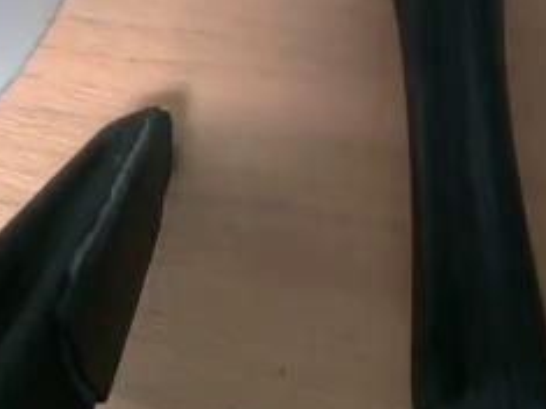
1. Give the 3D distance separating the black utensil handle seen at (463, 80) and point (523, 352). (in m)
It comes to 0.045m.
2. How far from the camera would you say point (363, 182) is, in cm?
Maybe 13.4cm.
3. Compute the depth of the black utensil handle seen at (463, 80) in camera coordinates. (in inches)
4.9in, roughly.
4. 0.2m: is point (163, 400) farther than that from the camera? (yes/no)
no
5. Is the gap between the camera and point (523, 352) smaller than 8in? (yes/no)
yes
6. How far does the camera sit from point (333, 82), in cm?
Close to 13.9cm.
